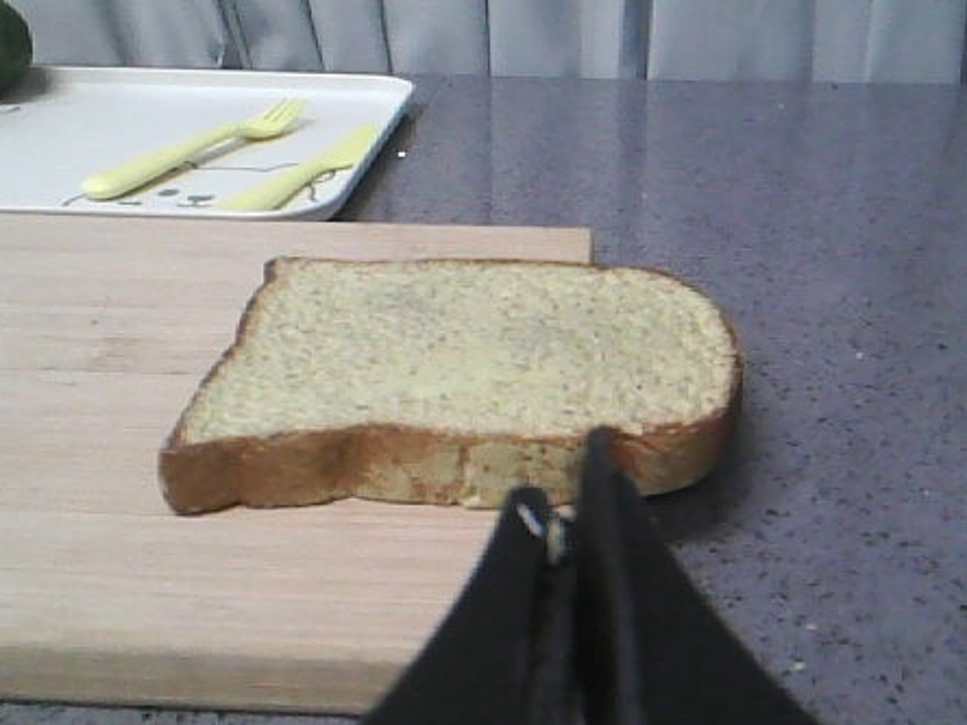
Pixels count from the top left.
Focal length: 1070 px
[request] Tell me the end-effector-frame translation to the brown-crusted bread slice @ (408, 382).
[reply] Left 0.042 m, down 0.054 m, forward 0.153 m
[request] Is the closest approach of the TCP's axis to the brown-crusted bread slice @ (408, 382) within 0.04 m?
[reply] No
